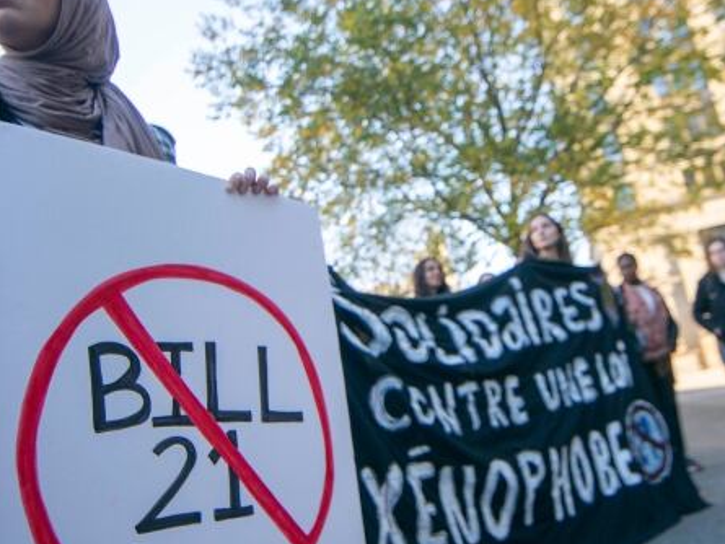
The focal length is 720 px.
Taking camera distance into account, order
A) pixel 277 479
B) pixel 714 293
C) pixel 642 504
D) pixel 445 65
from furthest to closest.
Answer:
pixel 445 65 > pixel 714 293 > pixel 642 504 > pixel 277 479

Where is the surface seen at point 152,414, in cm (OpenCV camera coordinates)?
(-35, 24, 118)

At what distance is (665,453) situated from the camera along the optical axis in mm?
4449

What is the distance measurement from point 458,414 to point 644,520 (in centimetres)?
155

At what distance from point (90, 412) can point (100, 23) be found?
3.29ft

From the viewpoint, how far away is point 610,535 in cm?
380

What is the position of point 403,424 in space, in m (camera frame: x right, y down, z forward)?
(0.16, 0.61, 2.95)

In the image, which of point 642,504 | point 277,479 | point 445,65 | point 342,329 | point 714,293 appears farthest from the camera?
point 445,65

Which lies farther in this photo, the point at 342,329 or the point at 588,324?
the point at 588,324

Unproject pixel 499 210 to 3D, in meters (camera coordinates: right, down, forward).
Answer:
(1.65, -0.75, 8.90)

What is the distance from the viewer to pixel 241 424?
1318mm

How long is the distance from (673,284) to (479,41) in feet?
64.8

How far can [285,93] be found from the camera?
8.75 metres

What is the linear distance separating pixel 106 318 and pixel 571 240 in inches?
359

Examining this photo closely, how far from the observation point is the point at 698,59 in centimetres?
887

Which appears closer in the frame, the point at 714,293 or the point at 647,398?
the point at 647,398

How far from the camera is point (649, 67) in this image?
349 inches

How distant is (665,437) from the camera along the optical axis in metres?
4.52

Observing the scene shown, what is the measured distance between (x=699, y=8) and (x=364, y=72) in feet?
15.4

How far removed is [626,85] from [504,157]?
208 cm

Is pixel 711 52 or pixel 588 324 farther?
pixel 711 52

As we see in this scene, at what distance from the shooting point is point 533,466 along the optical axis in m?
3.47

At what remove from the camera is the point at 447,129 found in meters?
8.99
